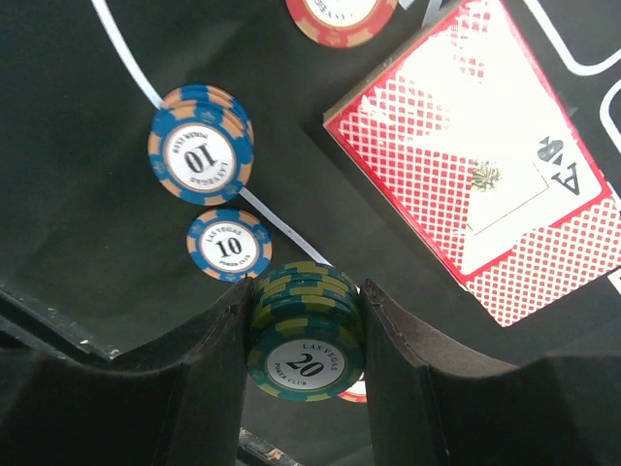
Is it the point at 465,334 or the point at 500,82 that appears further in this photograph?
the point at 465,334

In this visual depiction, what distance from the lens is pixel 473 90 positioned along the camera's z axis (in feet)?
0.41

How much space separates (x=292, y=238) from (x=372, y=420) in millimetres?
87

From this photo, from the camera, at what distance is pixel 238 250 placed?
17.9 centimetres

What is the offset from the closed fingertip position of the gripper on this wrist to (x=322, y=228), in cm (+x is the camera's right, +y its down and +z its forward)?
(0.7, -2.4, 2.7)

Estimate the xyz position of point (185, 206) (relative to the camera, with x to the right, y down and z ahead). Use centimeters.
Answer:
(-5.7, -1.4, 17.4)

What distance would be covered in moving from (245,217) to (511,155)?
0.359 feet

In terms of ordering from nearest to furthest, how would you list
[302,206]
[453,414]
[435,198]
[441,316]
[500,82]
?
[453,414], [500,82], [435,198], [302,206], [441,316]

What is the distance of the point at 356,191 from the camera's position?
0.17 meters

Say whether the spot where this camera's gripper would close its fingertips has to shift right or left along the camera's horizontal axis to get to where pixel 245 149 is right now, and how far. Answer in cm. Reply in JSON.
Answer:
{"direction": "left", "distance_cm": 2.3}

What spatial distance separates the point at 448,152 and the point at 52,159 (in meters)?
0.17

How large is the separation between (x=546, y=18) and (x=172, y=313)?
21.1cm

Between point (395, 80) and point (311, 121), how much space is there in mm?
40

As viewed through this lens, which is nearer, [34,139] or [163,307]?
[34,139]

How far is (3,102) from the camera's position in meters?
0.15

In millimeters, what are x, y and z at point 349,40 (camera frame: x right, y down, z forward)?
(14, -70, 135)

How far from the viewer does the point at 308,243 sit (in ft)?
0.59

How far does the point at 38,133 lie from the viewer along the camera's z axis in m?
0.16

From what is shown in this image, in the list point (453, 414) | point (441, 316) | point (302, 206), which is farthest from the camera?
point (441, 316)

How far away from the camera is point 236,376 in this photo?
0.360 feet

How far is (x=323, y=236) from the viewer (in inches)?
7.03

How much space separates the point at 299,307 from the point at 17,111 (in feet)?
0.47

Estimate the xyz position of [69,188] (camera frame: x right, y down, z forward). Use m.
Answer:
(-0.110, -0.022, 0.172)

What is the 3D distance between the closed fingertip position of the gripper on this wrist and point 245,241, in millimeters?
44

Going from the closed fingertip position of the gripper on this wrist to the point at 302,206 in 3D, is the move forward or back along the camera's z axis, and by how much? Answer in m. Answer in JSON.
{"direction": "forward", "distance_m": 0.022}

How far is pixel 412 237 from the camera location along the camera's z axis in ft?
0.58

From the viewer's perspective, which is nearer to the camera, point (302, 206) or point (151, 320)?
point (302, 206)
